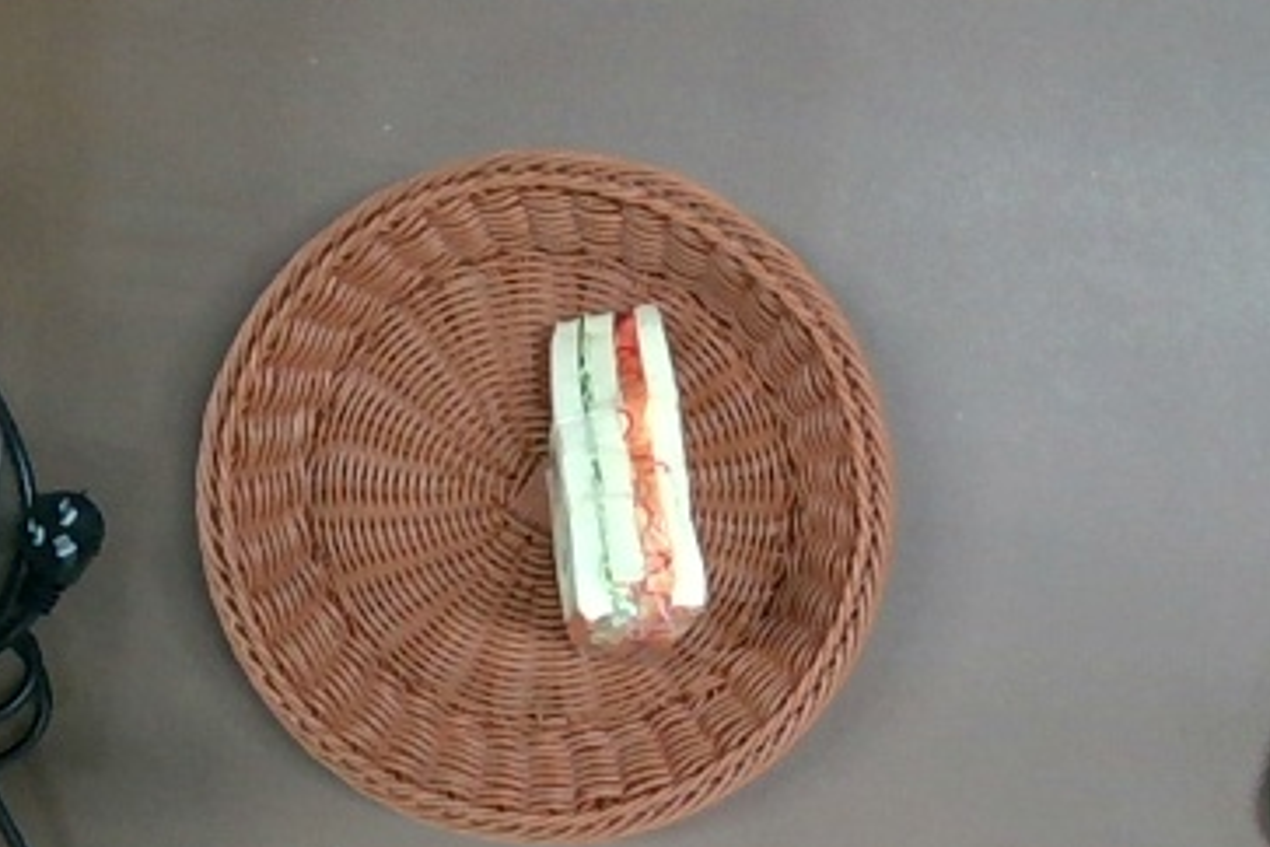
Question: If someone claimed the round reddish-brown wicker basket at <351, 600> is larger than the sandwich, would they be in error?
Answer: no

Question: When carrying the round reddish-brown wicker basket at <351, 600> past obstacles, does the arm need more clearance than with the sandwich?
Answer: yes

